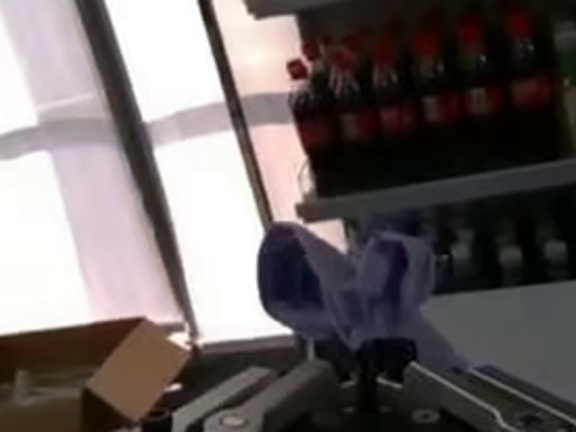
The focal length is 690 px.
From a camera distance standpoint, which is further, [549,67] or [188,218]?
[188,218]

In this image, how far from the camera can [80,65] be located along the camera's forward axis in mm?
1995

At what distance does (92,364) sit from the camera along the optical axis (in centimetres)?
226.8

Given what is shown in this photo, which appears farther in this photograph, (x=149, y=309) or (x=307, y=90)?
(x=149, y=309)

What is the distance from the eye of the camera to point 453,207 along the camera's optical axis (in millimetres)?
1344

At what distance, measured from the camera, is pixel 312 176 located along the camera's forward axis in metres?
1.219

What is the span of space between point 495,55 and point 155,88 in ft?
3.748

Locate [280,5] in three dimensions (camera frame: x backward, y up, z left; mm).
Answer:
(-1125, 349, 11)

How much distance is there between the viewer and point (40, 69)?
2.036 metres

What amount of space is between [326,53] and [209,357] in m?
1.359

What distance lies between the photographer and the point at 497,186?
43.20 inches

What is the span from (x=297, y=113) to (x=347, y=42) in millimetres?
190

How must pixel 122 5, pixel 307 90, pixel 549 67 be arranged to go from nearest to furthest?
1. pixel 549 67
2. pixel 307 90
3. pixel 122 5

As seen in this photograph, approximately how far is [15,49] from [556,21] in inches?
61.48

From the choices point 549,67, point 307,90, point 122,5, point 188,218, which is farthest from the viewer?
point 188,218

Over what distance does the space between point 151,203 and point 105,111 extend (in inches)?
11.83

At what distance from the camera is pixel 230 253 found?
83.06 inches

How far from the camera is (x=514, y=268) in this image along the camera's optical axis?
115.3cm

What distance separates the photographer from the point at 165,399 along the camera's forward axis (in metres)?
2.199

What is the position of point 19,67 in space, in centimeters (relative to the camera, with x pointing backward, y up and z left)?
(-205.1, 44.0, 79.2)

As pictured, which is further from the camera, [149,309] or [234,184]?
[149,309]

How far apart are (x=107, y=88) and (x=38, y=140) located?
32.4cm

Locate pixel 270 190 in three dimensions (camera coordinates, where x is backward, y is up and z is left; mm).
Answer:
(-1237, 46, 30)
